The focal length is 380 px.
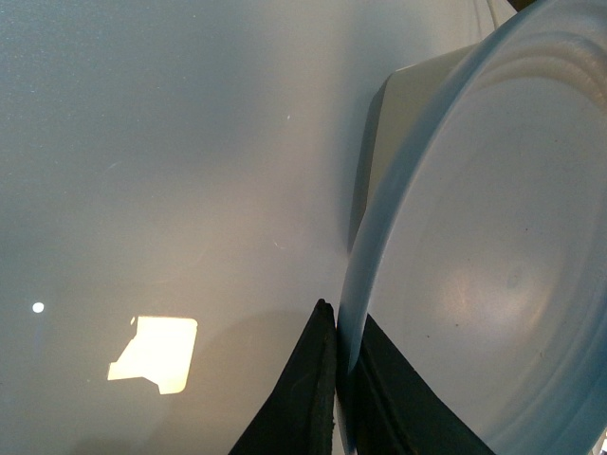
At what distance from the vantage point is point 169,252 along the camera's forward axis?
31.5cm

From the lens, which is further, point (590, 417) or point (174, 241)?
point (174, 241)

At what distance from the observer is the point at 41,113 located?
259 mm

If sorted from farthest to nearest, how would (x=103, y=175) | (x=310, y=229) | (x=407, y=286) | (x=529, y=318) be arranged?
(x=310, y=229) > (x=103, y=175) > (x=529, y=318) > (x=407, y=286)

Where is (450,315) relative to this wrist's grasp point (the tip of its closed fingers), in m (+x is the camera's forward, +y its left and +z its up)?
(0.036, -0.045, -0.009)

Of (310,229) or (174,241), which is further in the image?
(310,229)

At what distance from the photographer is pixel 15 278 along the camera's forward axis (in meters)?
0.256

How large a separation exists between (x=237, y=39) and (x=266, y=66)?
0.117ft

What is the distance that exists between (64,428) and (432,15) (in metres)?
0.561

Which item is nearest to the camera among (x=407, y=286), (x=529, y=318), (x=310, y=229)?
(x=407, y=286)

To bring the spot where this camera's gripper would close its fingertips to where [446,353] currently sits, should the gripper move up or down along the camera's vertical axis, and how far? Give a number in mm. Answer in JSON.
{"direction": "down", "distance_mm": 24}

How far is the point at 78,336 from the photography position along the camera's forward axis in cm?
27.8

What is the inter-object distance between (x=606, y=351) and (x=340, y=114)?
308mm

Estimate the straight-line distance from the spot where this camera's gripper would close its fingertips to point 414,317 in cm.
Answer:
3.9

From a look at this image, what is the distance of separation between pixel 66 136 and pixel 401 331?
268mm

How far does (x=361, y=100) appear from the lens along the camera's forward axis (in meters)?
0.421

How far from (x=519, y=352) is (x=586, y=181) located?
82 mm

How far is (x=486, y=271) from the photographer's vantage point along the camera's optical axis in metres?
0.144

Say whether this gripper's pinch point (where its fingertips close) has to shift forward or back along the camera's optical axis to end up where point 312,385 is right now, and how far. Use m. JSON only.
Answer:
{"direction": "back", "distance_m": 0.031}

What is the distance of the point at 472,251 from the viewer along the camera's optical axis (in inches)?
5.38

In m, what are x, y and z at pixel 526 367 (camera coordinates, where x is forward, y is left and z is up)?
(0.182, -0.108, -0.065)

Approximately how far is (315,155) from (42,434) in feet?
1.065

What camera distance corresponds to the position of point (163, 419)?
0.316 metres

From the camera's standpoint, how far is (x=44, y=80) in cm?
25.9

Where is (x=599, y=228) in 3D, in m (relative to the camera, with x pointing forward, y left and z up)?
(0.181, -0.143, 0.002)

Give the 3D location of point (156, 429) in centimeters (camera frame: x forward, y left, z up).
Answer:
(31.3, 12.2, -16.4)

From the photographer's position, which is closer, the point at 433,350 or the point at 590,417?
the point at 433,350
